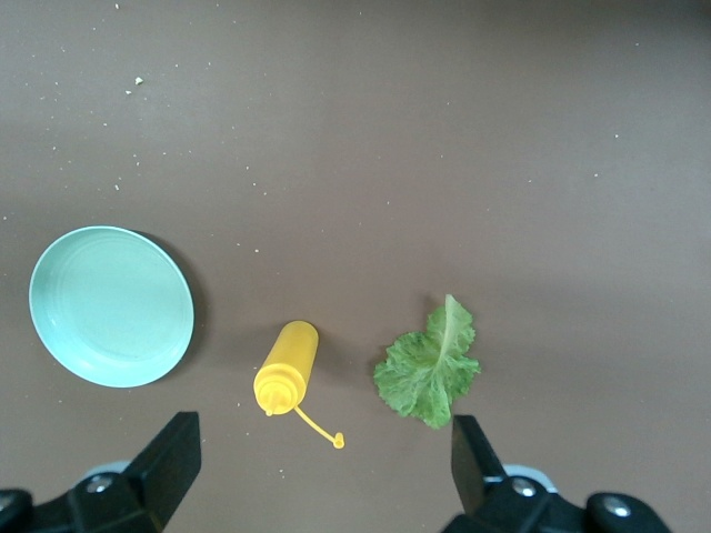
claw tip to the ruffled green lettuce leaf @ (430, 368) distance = 14.0 in.
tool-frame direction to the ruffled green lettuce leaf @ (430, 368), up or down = Down.
